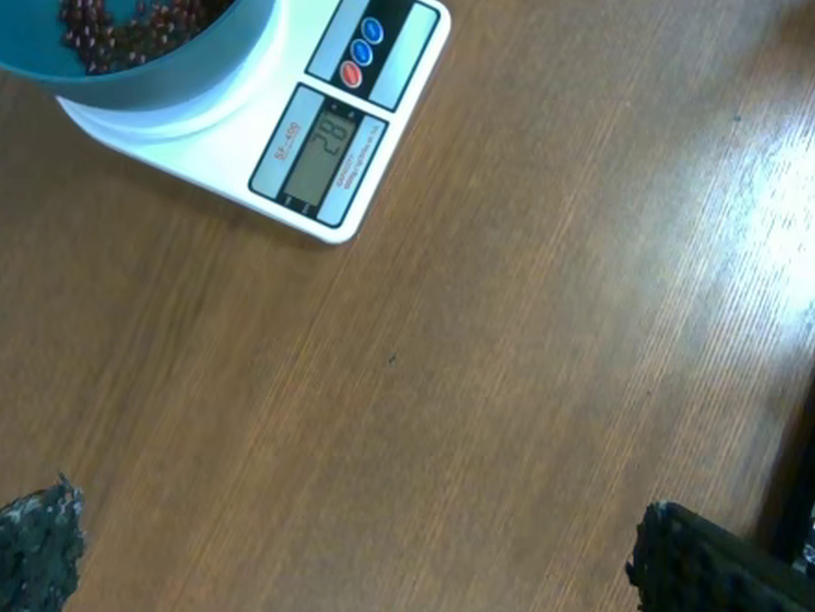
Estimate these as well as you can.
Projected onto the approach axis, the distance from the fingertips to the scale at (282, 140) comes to 0.269 m.
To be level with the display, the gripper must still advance 0.270 m.
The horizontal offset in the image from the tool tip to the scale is 0.047 m to the left.
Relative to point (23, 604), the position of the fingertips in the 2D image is higher.
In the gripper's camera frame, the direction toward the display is up.
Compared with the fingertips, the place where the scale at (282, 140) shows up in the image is higher.
